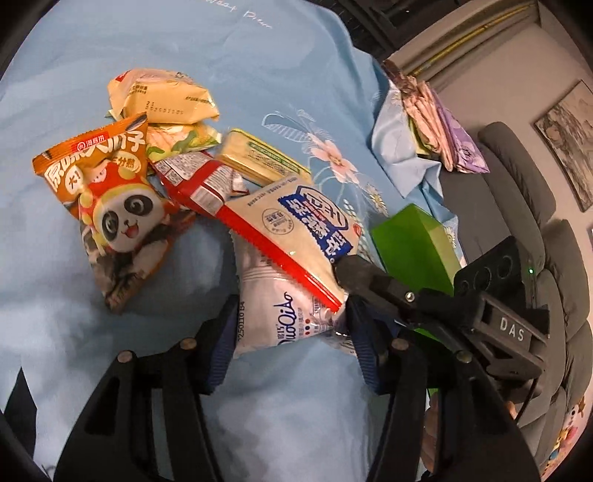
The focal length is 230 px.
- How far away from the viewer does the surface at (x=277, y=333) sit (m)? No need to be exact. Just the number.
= 0.11
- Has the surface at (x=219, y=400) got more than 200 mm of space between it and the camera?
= nope
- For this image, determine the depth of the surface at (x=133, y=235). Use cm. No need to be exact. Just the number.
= 10
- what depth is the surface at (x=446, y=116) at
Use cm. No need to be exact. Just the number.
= 62
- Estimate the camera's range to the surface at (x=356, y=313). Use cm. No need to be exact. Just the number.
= 10
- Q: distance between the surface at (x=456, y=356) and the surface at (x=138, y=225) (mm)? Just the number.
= 156
